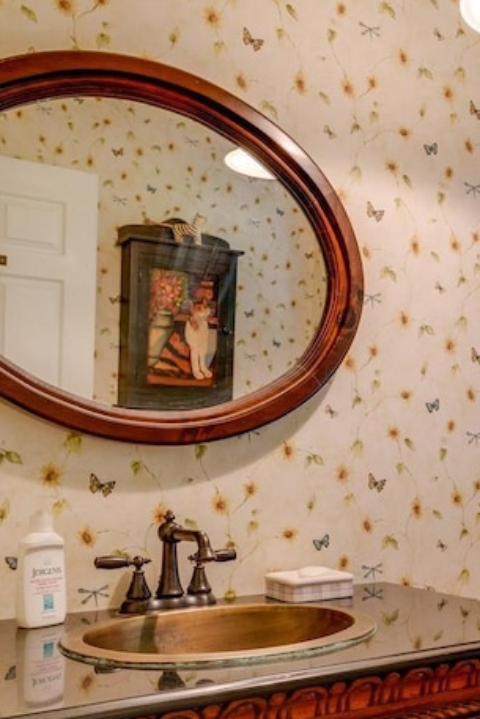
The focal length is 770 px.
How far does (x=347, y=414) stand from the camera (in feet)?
5.58

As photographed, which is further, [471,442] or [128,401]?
[471,442]

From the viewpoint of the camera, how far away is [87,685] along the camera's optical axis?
892 mm

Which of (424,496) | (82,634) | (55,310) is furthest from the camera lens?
(424,496)

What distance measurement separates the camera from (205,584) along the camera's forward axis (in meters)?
1.41

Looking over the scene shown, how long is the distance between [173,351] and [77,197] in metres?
0.32

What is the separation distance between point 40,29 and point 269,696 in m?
1.23

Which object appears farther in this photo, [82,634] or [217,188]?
[217,188]

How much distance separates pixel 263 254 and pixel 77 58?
0.48 m

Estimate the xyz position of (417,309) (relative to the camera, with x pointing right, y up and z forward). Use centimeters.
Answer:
(42, 12, 184)

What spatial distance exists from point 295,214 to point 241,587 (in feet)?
2.59

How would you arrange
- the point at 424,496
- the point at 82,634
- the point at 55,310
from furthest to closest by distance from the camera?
the point at 424,496 > the point at 55,310 > the point at 82,634

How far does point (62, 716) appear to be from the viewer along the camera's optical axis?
787 mm

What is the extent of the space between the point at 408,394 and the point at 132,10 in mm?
961

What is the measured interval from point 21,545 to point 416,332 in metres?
1.02

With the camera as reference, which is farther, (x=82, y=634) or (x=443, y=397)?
(x=443, y=397)

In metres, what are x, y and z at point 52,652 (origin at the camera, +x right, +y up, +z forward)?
(-0.26, -0.41, 1.08)

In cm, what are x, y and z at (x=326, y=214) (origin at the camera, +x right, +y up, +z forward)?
(19, 30, 170)

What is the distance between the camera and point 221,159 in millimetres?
1631

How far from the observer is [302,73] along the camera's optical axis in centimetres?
177

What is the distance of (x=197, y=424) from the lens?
1.50 meters

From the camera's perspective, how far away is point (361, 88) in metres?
1.84

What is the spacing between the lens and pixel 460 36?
2009 mm
